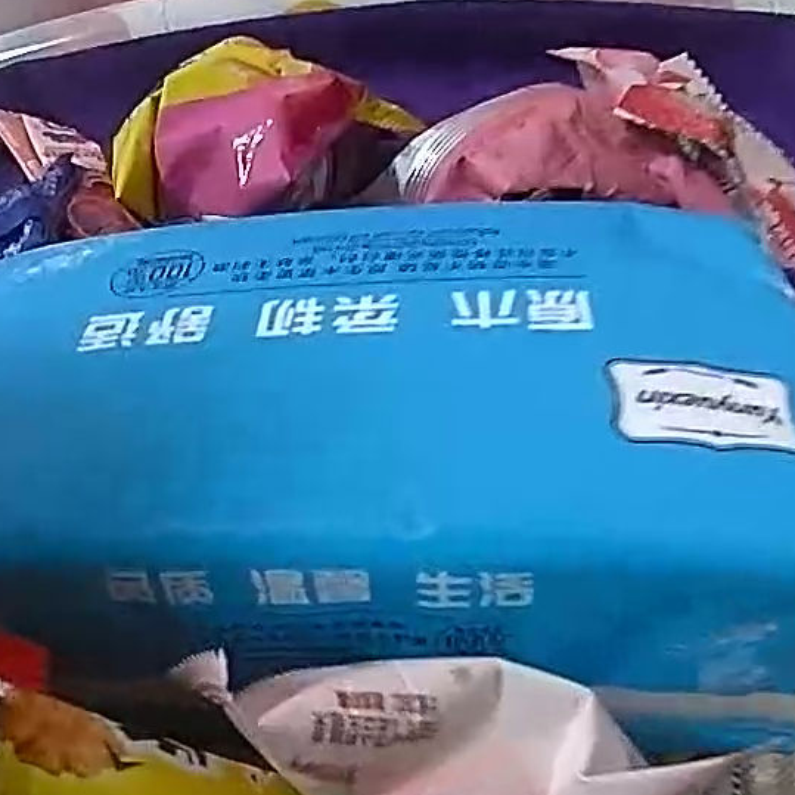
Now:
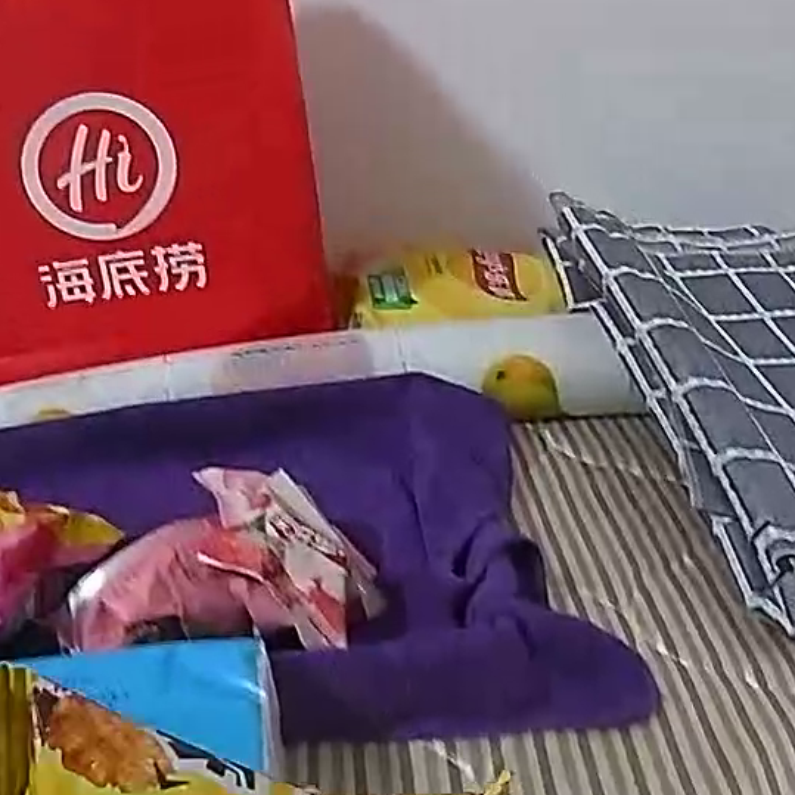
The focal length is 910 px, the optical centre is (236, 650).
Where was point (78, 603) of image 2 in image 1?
[414, 168]
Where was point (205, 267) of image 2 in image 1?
out of view
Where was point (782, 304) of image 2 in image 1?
out of view
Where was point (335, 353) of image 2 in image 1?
out of view
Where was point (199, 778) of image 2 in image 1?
moved
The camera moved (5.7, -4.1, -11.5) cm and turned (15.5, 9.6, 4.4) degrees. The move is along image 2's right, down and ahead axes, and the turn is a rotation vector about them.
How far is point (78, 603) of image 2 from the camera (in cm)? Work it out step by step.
Same point in image 1: (414, 168)
Lens distortion: too large to triangulate
Depth by eye ≈ 32.2 cm
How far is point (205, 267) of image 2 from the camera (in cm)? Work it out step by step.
Same point in image 1: out of view, so can't triangulate
Depth by eye ≈ 46.5 cm
